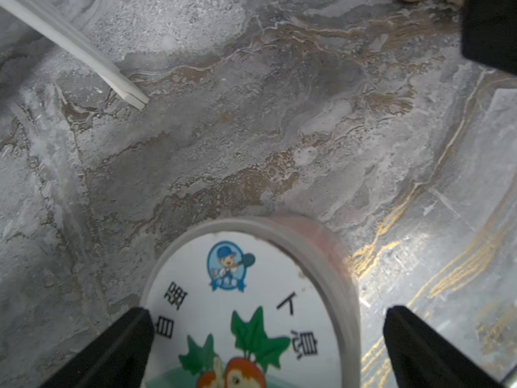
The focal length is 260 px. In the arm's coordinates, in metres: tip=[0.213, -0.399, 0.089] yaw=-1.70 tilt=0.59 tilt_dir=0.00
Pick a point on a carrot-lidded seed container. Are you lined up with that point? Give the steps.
Carrot-lidded seed container: at (250, 298)
Going straight down, the gripper lands at: (269, 322)
Gap right in the image ≈ -0.005 m
Gap up in the image ≈ 0.013 m
Image right, in the arm's axes = (cos(yaw), sin(yaw)) = (cos(-1.70), sin(-1.70)) = (-0.129, -0.992)
Image up, in the arm's axes = (-sin(yaw), cos(yaw)) = (0.992, -0.129)
Move = gap right × image right + gap up × image up = -0.005 × (-0.129, -0.992) + 0.013 × (0.992, -0.129) = (0.014, 0.003) m
Goal = tip + move = (0.213, -0.399) + (0.014, 0.003) = (0.227, -0.396) m
Distance to move = √(0.014² + 0.003²) = 0.014 m
Lined up (within 0.02 m)? 0.014 < 0.02, so yes
